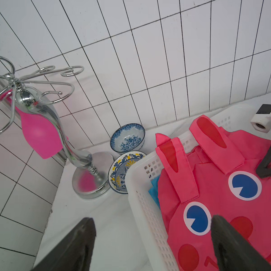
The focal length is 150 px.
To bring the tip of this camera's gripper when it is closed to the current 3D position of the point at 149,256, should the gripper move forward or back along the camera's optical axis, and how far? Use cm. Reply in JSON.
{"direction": "forward", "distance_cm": 12.5}

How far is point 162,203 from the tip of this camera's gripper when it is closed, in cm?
23.5

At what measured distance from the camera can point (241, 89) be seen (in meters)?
0.513

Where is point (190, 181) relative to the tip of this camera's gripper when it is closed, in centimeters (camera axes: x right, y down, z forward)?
(10.4, 3.6, 20.3)

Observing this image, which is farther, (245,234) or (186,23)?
(186,23)

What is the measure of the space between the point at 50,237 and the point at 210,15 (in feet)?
2.212

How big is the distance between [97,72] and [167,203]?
364 millimetres

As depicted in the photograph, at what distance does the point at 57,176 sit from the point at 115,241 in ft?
1.105

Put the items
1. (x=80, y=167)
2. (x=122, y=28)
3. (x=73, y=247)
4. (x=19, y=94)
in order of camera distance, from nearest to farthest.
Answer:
1. (x=73, y=247)
2. (x=19, y=94)
3. (x=122, y=28)
4. (x=80, y=167)

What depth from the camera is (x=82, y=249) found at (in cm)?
8.2

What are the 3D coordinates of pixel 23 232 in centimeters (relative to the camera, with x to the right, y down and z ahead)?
(-30.3, 24.5, 43.2)

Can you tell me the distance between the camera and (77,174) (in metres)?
0.509

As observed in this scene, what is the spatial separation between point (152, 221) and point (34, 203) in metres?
0.394

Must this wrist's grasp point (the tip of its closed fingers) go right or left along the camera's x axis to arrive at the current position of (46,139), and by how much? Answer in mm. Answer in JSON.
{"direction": "left", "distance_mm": 231}

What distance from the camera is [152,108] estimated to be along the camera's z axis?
1.716 ft

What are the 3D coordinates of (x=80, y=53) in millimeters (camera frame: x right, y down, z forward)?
(-139, -197, 402)

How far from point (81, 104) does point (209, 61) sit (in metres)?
0.410

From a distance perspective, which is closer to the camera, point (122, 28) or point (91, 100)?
point (122, 28)

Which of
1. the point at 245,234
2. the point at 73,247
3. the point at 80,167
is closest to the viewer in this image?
the point at 73,247

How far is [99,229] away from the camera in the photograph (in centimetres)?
37.5

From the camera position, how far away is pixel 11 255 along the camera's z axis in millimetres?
397

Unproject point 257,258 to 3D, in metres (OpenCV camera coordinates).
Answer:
(0.049, 0.047, 0.058)

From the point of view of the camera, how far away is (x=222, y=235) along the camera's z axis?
7.5 cm

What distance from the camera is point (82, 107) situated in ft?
1.601

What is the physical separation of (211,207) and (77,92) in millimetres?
434

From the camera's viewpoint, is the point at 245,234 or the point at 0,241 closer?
the point at 245,234

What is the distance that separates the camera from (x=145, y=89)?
0.482m
